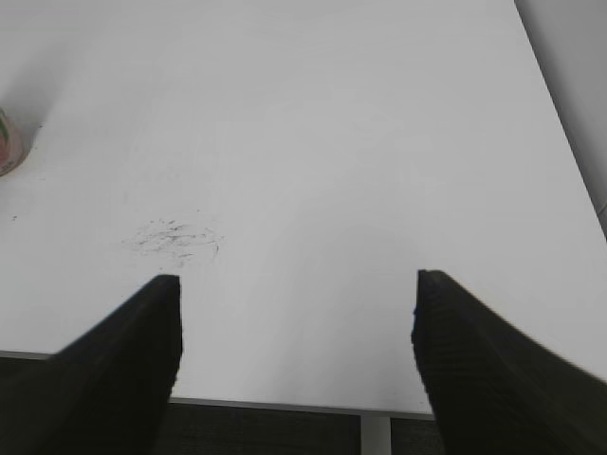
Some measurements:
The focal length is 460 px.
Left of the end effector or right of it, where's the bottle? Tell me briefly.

Confirmed: left.

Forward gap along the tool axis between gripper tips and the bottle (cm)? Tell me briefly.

32.0 cm more.

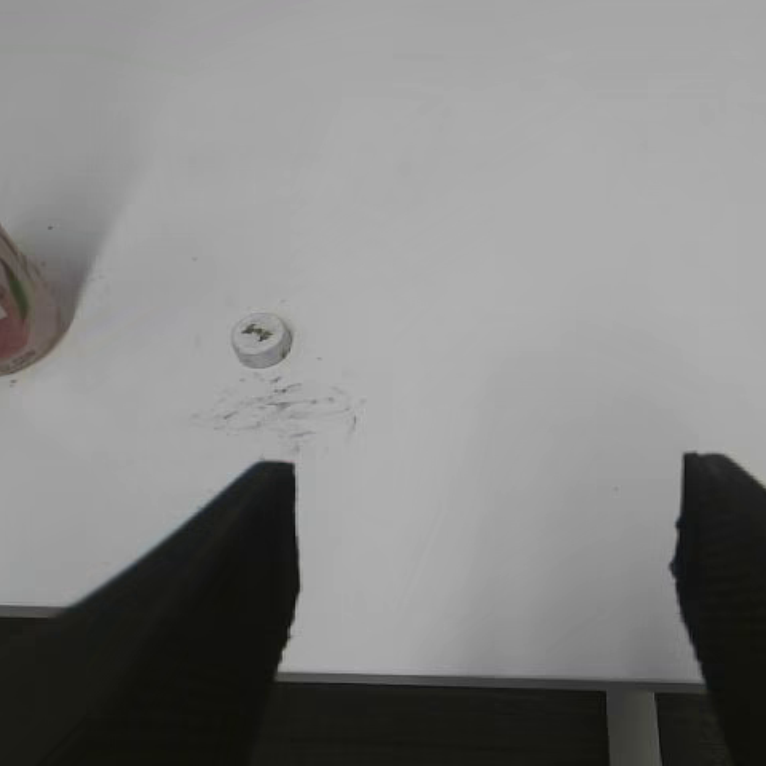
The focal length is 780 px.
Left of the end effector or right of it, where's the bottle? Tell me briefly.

Confirmed: left.

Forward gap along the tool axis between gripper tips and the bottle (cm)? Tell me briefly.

28.8 cm more.

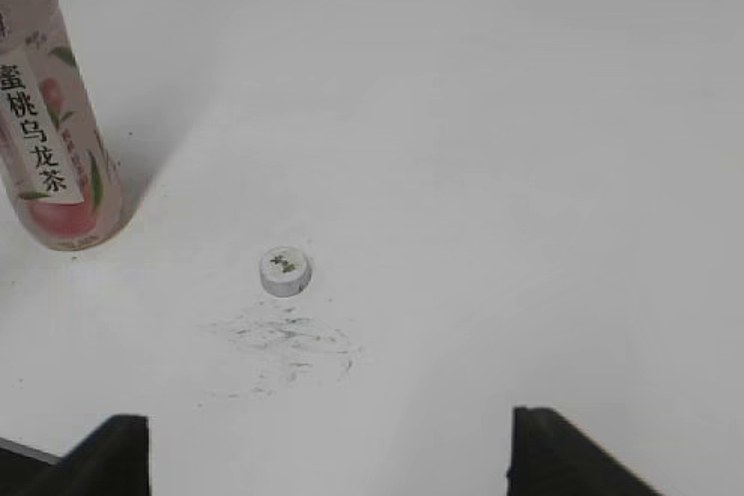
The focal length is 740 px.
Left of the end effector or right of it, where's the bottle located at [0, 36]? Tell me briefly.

Confirmed: left.

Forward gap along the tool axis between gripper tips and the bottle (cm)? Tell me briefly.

27.6 cm more.

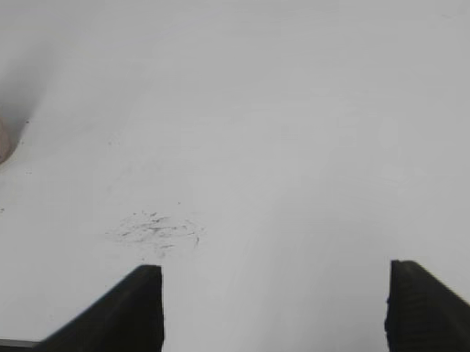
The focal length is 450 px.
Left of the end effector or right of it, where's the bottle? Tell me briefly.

Confirmed: left.

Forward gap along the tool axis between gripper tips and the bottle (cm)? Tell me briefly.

32.0 cm more.

